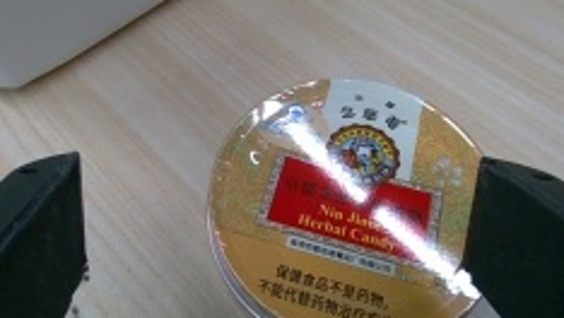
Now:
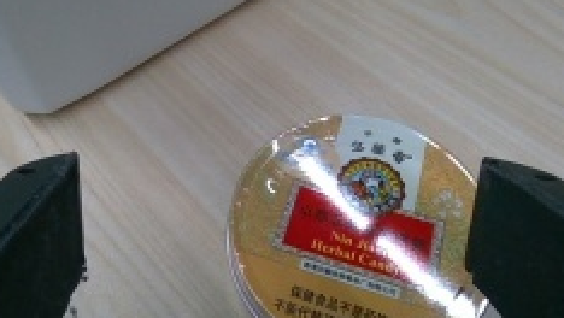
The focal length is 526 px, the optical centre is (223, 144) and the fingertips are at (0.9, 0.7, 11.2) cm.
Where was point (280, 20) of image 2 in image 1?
out of view
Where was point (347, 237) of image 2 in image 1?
[337, 211]
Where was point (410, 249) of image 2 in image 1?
[406, 222]
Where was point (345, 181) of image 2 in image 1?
[335, 150]
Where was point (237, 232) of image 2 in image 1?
[217, 209]
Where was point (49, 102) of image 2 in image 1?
[16, 76]
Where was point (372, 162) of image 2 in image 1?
[363, 129]
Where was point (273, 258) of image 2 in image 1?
[257, 236]
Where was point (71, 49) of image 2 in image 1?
[34, 16]
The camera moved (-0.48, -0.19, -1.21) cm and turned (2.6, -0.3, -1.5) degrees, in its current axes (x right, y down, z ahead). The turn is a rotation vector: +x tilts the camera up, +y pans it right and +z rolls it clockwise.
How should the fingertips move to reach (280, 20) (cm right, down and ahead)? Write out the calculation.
In image 1: out of view, so can't triangulate
Estimated depth ~ 21.4 cm
Right of the camera = (x - centre x) * depth / focal length = (280 - 223) * 21.4 / 526 = 2.3 cm
Down from the camera = (y - centre y) * depth / focal length = (20 - 144) * 21.4 / 526 = -5.0 cm
Offset = (right, down, depth) - fingertips = (2.3, -5.0, 21.4) - (0.9, 0.7, 11.2) = (1.4, -5.7, 10.2) cm
Would closing now pinch that exact spot? no
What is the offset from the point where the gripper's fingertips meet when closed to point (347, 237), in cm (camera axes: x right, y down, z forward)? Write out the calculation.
In image 1: (337, 211)
Lens distortion: small
Corrected for the turn = (337, 211) rotated by (-2.6, 0.3, 1.5) degrees = (339, 239)
Parallax in x = 339 - 347 = -8 px, too small to triangulate
Estimated depth ~ 13.6 cm
Right of the camera = (x - centre x) * depth / focal length = (347 - 223) * 13.6 / 526 = 3.2 cm
Down from the camera = (y - centre y) * depth / focal length = (237 - 144) * 13.6 / 526 = 2.4 cm
Offset = (right, down, depth) - fingertips = (3.2, 2.4, 13.6) - (0.9, 0.7, 11.2) = (2.3, 1.7, 2.4) cm
Would closing now pinch that exact spot? no
